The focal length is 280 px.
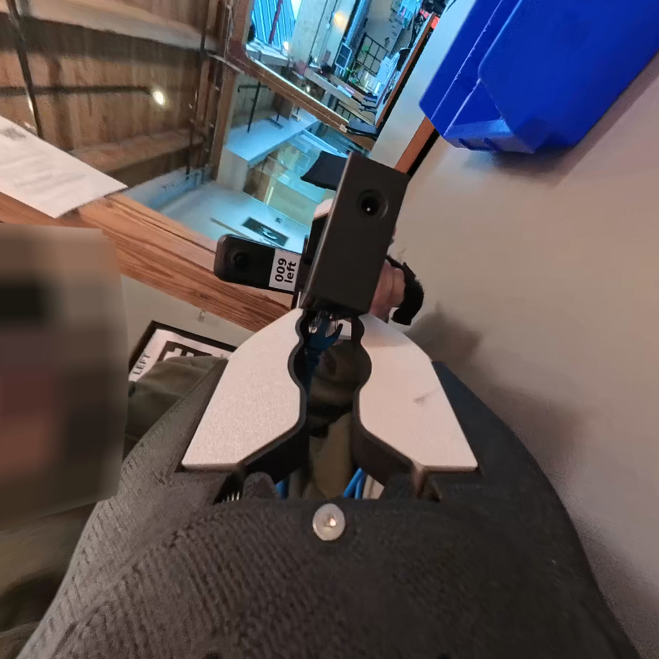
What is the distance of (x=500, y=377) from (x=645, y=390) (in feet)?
0.241

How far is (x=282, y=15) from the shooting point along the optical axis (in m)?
4.682

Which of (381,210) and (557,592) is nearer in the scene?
(557,592)

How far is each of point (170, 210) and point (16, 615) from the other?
4.801 meters

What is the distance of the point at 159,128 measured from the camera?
400.7cm

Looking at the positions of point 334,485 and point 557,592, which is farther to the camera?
point 334,485

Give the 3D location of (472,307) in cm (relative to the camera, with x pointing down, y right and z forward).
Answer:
(-2.0, 12.9, 25.0)

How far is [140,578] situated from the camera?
0.043m

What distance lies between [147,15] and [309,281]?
4.631 m

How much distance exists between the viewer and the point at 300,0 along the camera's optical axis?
4367 mm

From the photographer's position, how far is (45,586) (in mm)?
248

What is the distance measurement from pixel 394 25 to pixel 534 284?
6.624 m

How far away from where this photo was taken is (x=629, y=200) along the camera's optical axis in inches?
6.37

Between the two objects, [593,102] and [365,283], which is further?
[593,102]

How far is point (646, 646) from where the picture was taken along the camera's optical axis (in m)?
0.093

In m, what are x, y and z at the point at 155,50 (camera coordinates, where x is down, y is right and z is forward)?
(-3.370, -2.096, 3.341)

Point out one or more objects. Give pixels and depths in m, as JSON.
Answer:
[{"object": "plug", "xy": [321, 331], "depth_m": 0.127}, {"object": "switch", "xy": [356, 242], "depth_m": 0.096}]

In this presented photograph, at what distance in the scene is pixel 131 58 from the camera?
310.5cm
